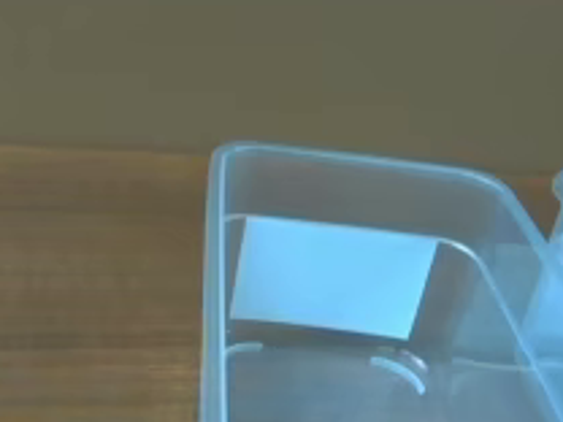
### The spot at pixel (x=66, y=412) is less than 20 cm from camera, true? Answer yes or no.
no

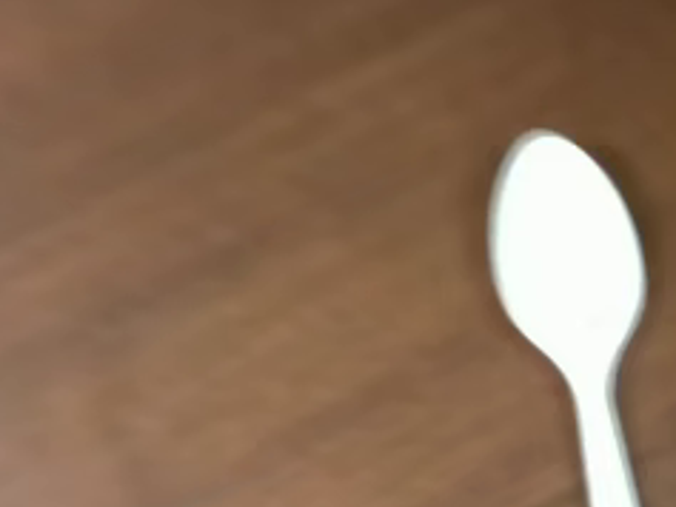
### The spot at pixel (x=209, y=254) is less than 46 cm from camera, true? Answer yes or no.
yes

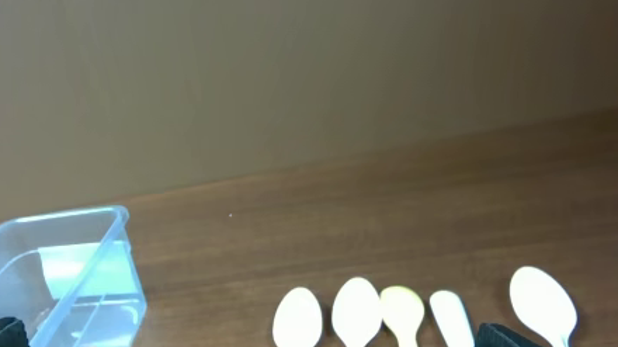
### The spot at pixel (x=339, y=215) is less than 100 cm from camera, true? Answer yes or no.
yes

